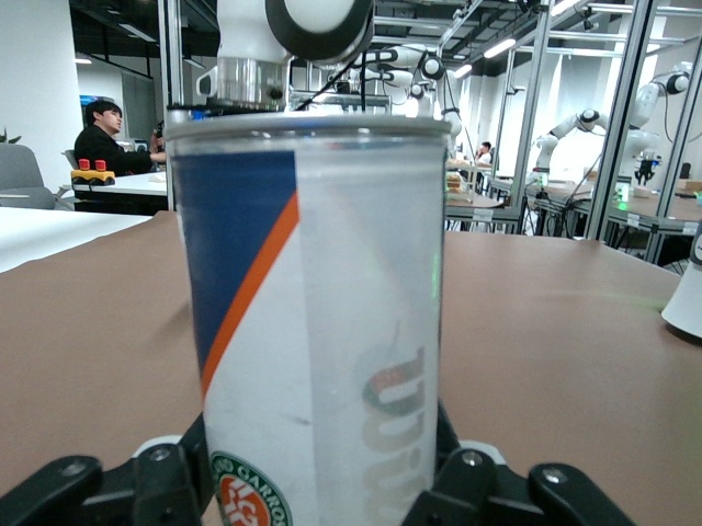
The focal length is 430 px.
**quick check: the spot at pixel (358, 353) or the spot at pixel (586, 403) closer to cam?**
The spot at pixel (358, 353)

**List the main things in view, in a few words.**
Cylindrical container, black gripper fingers, brown tabletop, robot arms, metal frames, seated people, grey chair.

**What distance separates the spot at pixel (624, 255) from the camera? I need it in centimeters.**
100 cm

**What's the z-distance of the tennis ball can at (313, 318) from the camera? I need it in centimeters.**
9 cm

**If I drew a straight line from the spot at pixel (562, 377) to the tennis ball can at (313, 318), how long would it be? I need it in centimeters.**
41 cm

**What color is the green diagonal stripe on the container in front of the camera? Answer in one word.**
Orange

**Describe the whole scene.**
A clear-sided cylinder with a blue, orange and white label stands close to the camera between black gripper fingers, above a brown tabletop. Behind it is a bright workspace with several white robot arms mounted around metal frames and tables. A person in dark clothing sits at a desk on the left, and another person is visible farther back.

